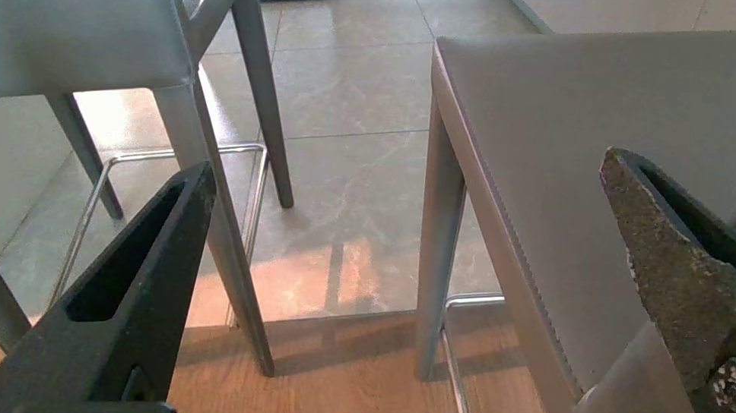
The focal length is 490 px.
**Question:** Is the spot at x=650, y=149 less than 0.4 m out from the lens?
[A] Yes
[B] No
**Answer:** [A] Yes

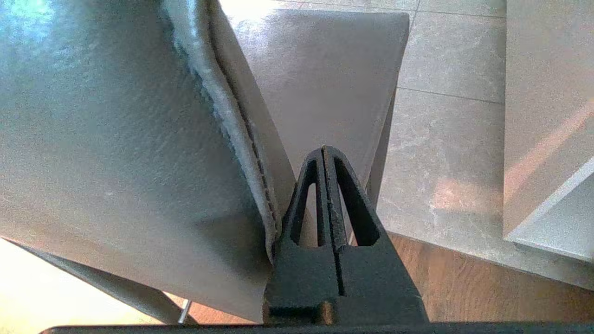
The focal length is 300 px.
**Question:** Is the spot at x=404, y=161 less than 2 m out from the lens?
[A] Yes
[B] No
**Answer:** [A] Yes

